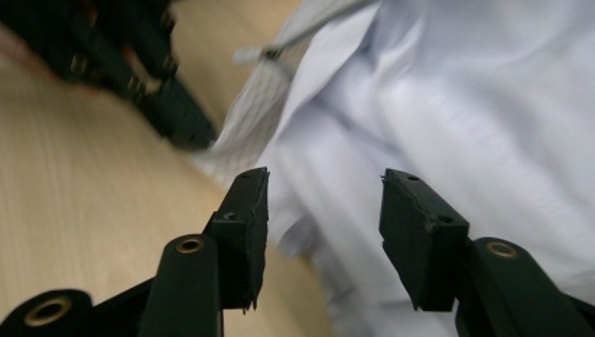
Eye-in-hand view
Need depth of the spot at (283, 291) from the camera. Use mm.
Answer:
Estimated at 158 millimeters.
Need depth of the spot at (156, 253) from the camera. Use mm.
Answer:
Estimated at 168 millimeters.
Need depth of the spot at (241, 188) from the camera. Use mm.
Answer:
Estimated at 87 millimeters.
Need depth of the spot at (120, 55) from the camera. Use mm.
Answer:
Estimated at 145 millimeters.
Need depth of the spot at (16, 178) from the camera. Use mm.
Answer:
Estimated at 193 millimeters.
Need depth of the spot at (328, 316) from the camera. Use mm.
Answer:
Estimated at 152 millimeters.
